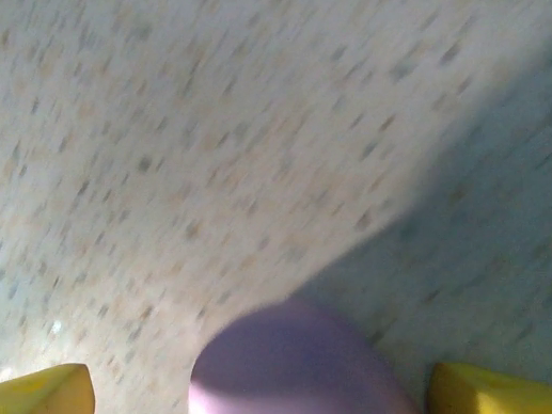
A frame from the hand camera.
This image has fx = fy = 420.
Report the depth value at the lilac charging case at 305,396. Answer in centimetres. No need to be exact. Leave out the unit. -> 8
Report the depth value at the point at 264,277. Answer in centimetres. No need to be exact. Leave out the unit. -> 11
Report the depth value at the point at 313,149. Answer in centimetres. No need to be exact. Leave out the unit. -> 10
Report the depth value at the point at 247,248. Answer in centimetres. No need to be exact. Leave out the unit. -> 11
Report the depth value at the point at 21,34. Answer in centimetres. No need to be exact. Leave out the unit. -> 13
Report the depth value at the point at 407,115. Answer in centimetres. No need to be exact. Leave out the unit. -> 10
Need depth of the point at 224,32 from the camera. Answer in centimetres. No need to be exact. Leave out the unit. -> 11
Need depth of the point at 321,86 from the camera. Answer in centimetres. No need to be exact. Leave out the unit. -> 10
